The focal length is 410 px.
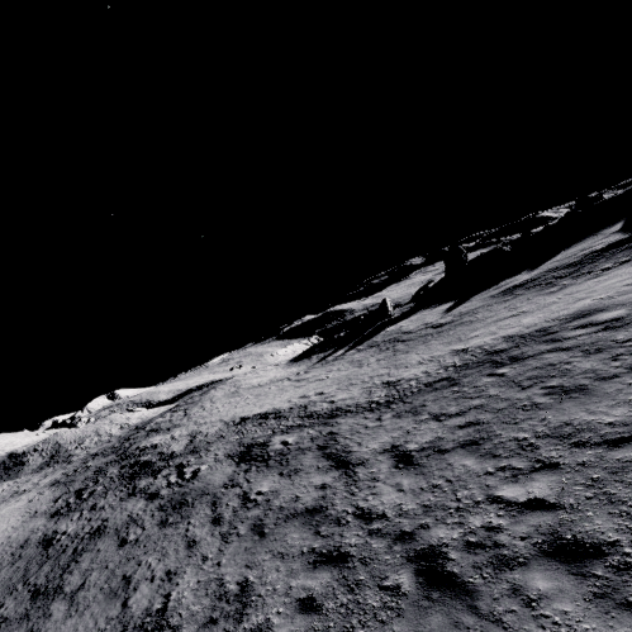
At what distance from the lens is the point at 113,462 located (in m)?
25.4

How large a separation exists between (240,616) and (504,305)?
2297 centimetres

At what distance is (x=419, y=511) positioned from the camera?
744cm

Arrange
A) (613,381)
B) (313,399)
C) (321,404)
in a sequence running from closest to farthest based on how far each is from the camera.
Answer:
(613,381), (321,404), (313,399)

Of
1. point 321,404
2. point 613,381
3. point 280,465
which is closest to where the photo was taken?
point 613,381

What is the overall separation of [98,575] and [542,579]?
1256 centimetres

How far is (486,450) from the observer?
8.45 meters

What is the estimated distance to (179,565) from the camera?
1013cm

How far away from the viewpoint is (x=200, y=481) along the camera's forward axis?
620 inches

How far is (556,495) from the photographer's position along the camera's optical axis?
6.07m

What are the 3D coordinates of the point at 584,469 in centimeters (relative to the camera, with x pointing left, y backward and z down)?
(-444, -635, 255)

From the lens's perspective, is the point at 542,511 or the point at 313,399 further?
the point at 313,399

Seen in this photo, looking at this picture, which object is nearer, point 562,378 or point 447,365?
point 562,378

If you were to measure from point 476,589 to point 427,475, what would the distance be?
3536 mm

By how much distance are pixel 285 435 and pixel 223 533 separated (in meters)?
6.57

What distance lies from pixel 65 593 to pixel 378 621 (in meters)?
11.0

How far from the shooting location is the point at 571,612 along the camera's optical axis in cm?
420

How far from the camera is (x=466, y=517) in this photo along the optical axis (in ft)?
21.8

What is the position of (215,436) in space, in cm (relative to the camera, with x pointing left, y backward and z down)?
(548, -2207, 675)

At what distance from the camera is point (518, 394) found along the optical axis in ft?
34.3

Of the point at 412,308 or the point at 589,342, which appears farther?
the point at 412,308

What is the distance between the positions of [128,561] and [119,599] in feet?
6.66

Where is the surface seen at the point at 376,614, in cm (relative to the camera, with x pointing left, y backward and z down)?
(-89, -555, 439)
